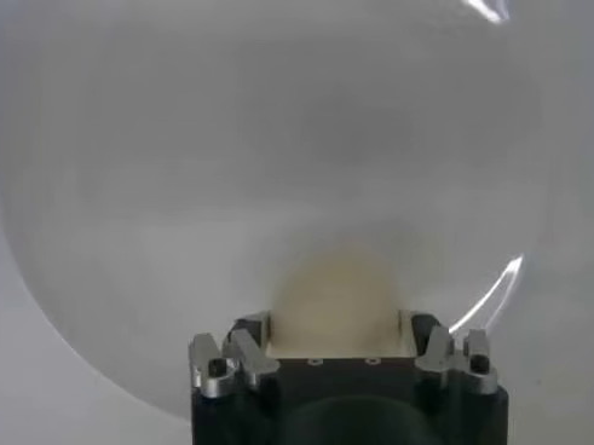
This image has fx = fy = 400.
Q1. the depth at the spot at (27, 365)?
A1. 229 millimetres.

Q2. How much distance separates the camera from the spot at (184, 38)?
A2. 226 millimetres.

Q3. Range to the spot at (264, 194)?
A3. 239 millimetres.

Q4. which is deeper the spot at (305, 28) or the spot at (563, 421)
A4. The spot at (563, 421).

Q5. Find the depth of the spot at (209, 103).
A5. 231 millimetres.

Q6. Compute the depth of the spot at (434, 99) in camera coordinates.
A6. 244 millimetres.

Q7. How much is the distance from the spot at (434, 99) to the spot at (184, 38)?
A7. 151 millimetres.

